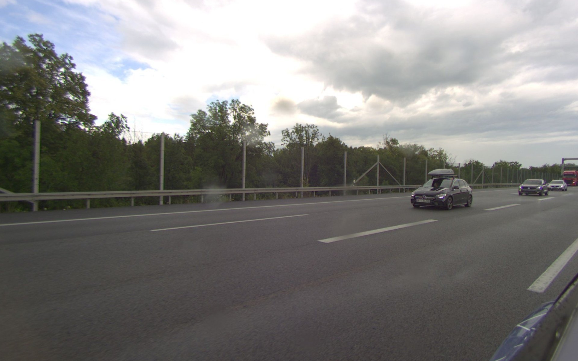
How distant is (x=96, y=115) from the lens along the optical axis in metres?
37.6

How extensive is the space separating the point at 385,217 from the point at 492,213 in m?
4.88

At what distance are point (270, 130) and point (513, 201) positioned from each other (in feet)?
113

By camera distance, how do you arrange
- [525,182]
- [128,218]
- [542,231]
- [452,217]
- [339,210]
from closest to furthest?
[542,231], [128,218], [452,217], [339,210], [525,182]

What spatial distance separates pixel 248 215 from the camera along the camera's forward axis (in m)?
11.6

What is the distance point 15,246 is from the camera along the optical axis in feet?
20.3

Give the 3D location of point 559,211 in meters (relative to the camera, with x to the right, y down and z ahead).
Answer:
(12.02, 1.34, 13.49)

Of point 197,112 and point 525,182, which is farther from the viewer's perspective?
point 197,112

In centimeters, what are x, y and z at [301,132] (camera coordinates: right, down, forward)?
(317, -1169, 7568)

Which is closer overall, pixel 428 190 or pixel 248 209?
pixel 248 209

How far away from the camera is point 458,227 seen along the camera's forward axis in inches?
357

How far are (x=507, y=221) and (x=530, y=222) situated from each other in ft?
2.08

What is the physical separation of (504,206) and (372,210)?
8401 millimetres

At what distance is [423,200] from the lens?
15046mm

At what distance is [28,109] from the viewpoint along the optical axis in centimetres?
2862

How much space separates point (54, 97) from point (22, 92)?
12.2 feet

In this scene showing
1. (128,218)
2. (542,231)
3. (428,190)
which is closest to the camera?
(542,231)

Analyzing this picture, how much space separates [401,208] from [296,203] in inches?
229

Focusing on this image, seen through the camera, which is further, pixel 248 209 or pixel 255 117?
pixel 255 117

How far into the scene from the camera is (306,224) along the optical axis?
9.32m

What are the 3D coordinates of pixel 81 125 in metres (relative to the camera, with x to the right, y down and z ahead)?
(-25.17, -6.40, 35.97)

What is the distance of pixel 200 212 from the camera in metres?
12.3

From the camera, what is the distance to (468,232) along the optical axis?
27.2 feet
